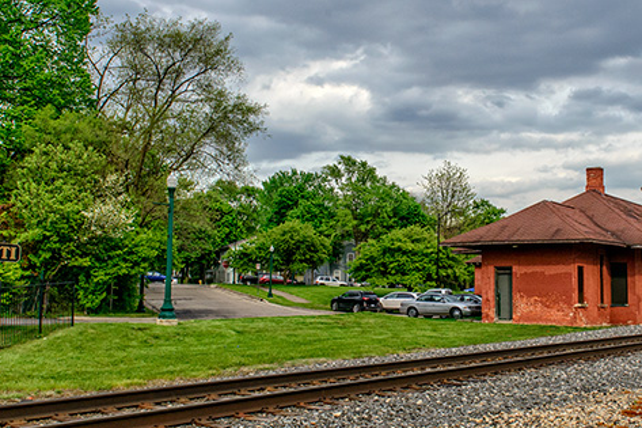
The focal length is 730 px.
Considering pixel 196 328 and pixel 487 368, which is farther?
pixel 196 328

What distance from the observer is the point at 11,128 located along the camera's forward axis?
101 ft

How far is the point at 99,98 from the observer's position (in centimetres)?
3979

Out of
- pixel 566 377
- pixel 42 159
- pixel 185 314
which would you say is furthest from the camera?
pixel 185 314

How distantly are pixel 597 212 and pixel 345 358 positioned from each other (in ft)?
80.3

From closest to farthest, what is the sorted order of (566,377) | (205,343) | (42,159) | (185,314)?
(566,377) → (205,343) → (42,159) → (185,314)

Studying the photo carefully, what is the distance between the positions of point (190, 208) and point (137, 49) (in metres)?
8.53

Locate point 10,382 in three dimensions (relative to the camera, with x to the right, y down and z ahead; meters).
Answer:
(-5.42, 2.94, 13.41)

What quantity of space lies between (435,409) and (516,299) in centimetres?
2334

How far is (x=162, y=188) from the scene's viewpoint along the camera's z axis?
1450 inches

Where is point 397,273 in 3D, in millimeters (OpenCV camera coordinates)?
(5954, 4637, 56499)

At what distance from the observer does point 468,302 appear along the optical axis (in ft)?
128

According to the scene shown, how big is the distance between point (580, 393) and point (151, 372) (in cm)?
805

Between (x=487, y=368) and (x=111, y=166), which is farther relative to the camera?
(x=111, y=166)

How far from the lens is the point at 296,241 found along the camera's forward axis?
7603 centimetres

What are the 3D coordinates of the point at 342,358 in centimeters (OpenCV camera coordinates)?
(55, 350, 1790)

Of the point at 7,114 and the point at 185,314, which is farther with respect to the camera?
the point at 185,314

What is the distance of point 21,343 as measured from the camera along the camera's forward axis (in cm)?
1903

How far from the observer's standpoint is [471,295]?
4171 centimetres

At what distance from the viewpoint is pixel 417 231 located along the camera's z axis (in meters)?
58.1

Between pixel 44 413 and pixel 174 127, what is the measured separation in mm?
29121

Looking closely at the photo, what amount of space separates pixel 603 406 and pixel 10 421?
8297 mm

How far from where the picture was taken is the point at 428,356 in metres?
18.0
